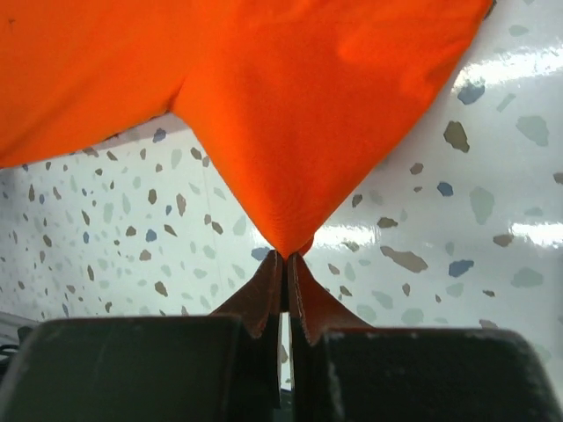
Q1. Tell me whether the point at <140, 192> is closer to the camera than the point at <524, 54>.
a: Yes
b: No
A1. b

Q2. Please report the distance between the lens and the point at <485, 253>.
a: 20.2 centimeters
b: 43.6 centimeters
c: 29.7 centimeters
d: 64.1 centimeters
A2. a

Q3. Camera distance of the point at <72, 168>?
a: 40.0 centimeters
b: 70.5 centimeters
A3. a

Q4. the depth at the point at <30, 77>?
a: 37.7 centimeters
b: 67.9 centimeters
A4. a

